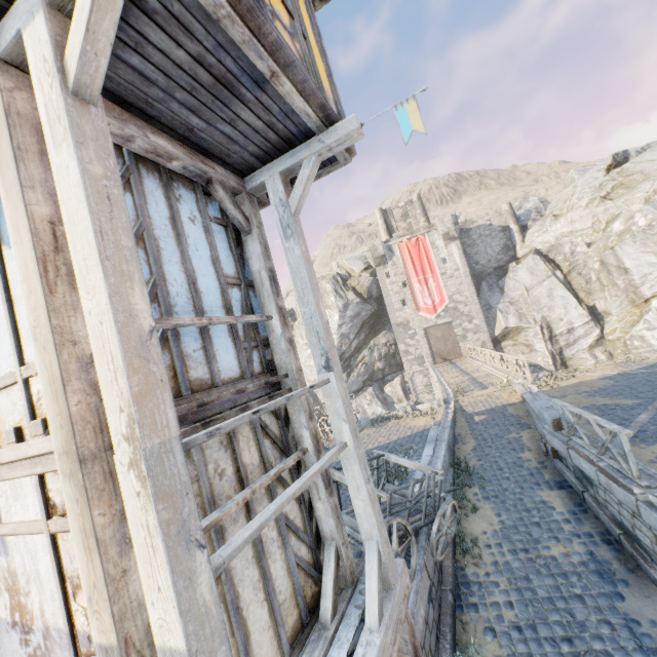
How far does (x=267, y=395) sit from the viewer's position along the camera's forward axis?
13.8ft

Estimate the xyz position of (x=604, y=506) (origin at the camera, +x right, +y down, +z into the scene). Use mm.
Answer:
(6549, 4232, 7805)

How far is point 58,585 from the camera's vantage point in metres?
2.50

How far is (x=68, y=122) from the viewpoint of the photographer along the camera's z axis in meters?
1.98

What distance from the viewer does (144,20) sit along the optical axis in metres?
2.50

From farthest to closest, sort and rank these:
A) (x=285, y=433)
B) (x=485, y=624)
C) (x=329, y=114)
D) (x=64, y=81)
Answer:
(x=485, y=624) > (x=285, y=433) > (x=329, y=114) > (x=64, y=81)

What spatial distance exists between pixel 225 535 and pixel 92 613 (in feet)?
4.40

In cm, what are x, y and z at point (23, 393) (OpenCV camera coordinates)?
(-241, 51, 259)

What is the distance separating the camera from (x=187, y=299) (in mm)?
3729

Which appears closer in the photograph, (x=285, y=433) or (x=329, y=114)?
(x=329, y=114)

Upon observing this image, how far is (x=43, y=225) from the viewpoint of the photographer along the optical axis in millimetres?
2256

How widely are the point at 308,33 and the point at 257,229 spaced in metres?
2.66

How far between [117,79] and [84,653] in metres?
4.65

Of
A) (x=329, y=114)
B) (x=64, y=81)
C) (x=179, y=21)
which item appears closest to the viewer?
(x=64, y=81)

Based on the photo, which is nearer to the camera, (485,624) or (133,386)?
(133,386)

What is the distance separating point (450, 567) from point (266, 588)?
6082 millimetres

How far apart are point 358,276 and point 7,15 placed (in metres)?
38.7

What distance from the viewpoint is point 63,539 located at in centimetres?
252

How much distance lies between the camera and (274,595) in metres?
3.59

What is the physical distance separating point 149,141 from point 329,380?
3.34m

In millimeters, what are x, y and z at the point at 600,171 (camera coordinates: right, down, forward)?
(26812, -15458, 32438)

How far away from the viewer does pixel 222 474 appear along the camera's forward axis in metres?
3.47
